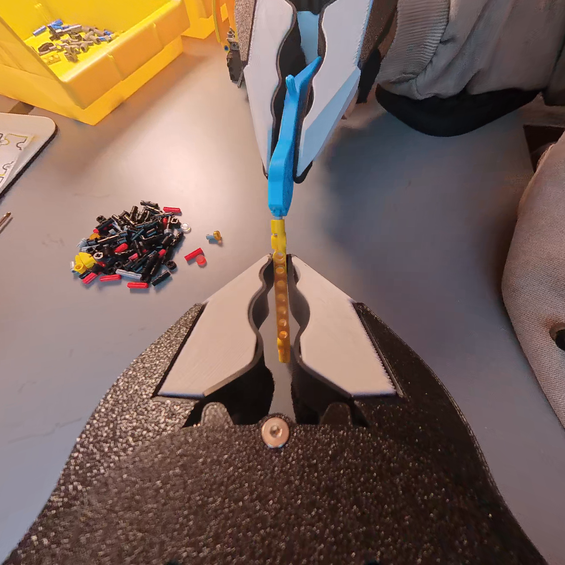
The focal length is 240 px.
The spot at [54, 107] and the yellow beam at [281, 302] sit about 385 mm from each other.
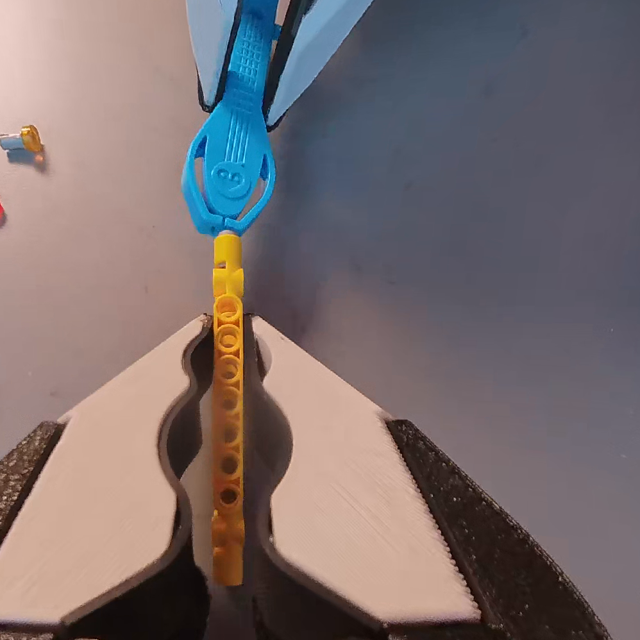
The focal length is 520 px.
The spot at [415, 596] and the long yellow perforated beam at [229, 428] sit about 71 mm from each other.
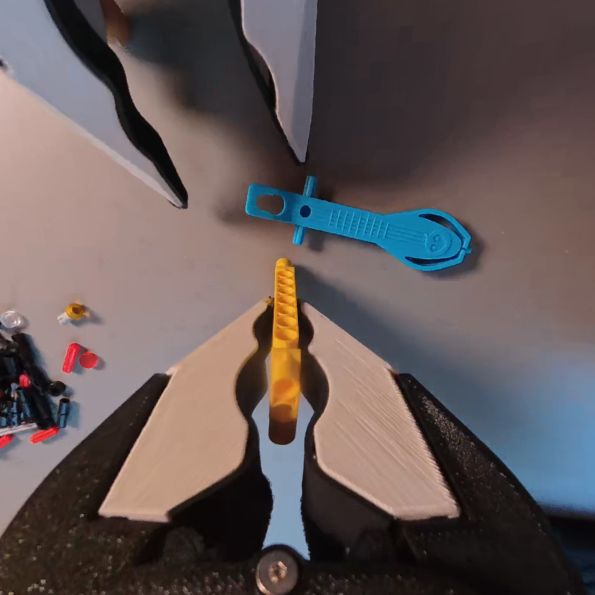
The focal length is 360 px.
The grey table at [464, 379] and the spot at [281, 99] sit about 155 mm from each other.
